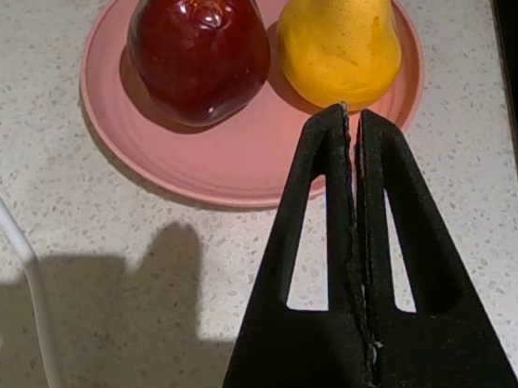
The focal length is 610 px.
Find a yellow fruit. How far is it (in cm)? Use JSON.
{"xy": [335, 29], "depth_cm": 30.7}
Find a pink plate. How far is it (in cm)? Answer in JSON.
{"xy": [224, 163], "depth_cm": 33.7}
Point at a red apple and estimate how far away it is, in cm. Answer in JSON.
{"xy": [199, 52], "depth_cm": 29.0}
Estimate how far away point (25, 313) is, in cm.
29.3
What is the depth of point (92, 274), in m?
0.31
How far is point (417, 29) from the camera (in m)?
0.41
